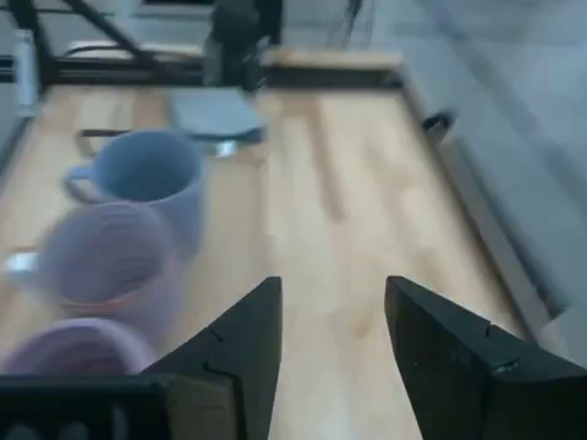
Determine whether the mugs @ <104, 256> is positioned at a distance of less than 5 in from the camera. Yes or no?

no

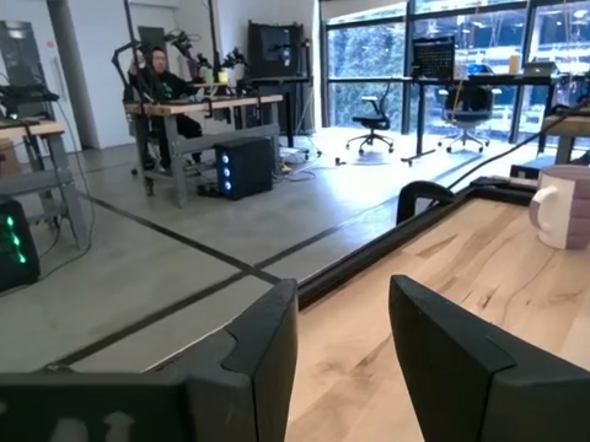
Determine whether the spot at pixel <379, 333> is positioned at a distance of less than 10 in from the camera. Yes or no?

no

